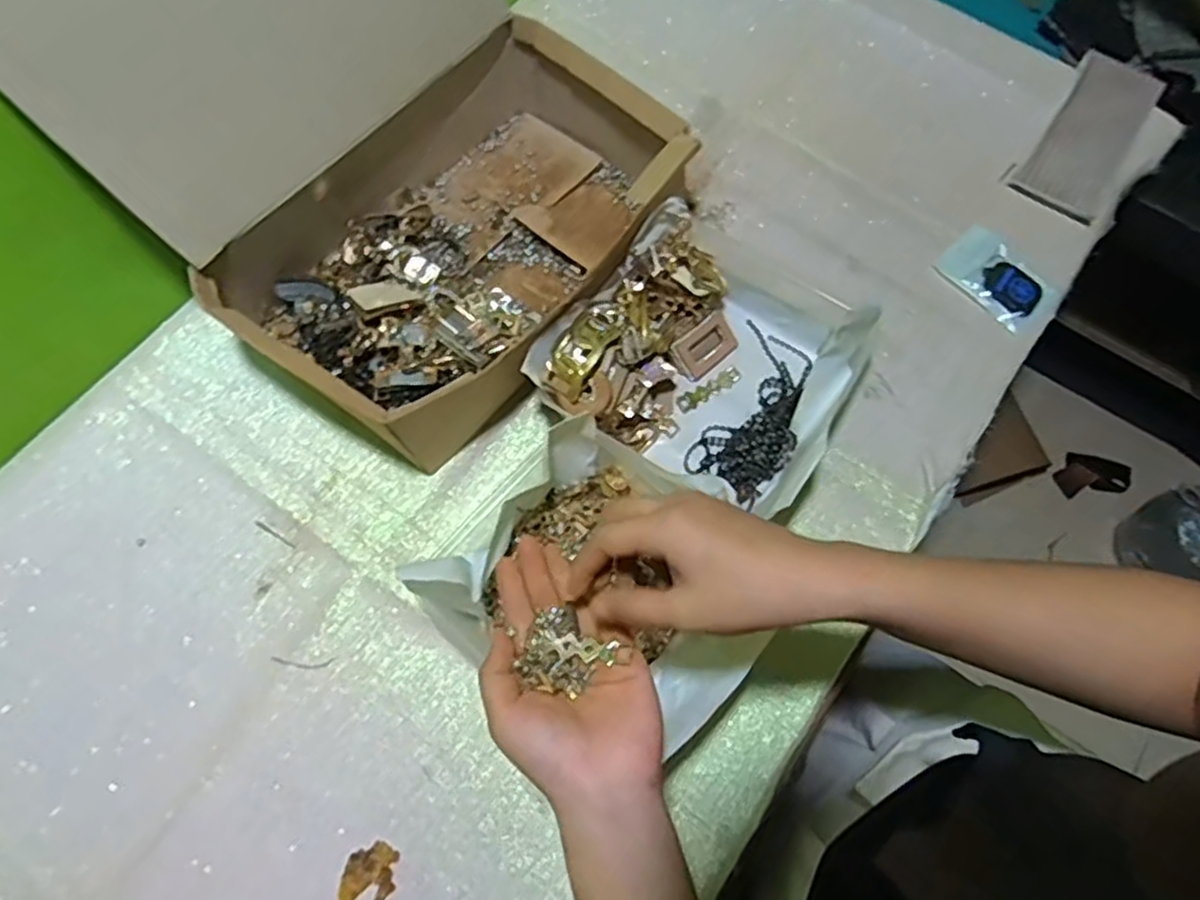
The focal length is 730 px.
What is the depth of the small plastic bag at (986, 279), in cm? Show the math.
Edge pixels: (966, 231), (1051, 315)
True size ≈ 10.6 cm
Apparent size = sqrt((1051 - 966)^2 + (315 - 231)^2) = 120 px
Distance from the camera = focal length * true size / apparent size = 730 * 10.6 / 120 = 64.5 cm
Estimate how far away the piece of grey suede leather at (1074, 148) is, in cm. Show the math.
Edge pixels: (1124, 63), (1048, 206)
True size ≈ 15.5 cm
Apparent size = sqrt((1124 - 1048)^2 + (206 - 63)^2) = 162 px
Distance from the camera = focal length * true size / apparent size = 730 * 15.5 / 162 = 69.8 cm
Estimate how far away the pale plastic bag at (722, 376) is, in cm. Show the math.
Edge pixels: (557, 321), (814, 471)
True size ≈ 23.2 cm
Apparent size = sqrt((814 - 557)^2 + (471 - 321)^2) = 298 px
Distance from the camera = focal length * true size / apparent size = 730 * 23.2 / 298 = 56.8 cm
